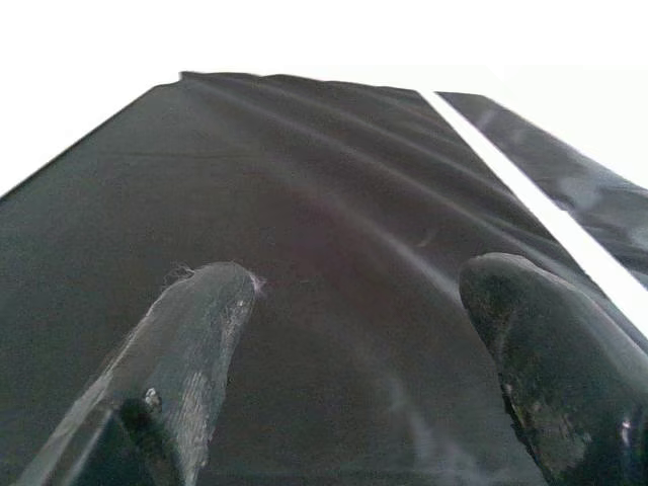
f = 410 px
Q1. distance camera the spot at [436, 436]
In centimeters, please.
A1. 20.8

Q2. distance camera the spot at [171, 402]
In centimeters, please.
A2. 6.1

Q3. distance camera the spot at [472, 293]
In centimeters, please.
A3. 9.5

